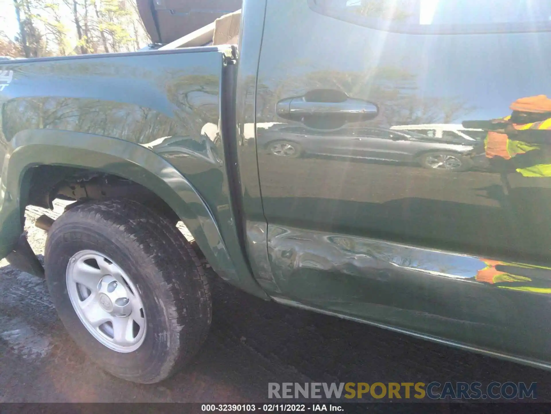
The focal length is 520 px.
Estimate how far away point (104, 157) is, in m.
1.810
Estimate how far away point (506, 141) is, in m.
1.401
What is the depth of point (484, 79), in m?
1.411
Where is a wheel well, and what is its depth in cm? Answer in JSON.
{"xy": [86, 188], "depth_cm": 228.7}
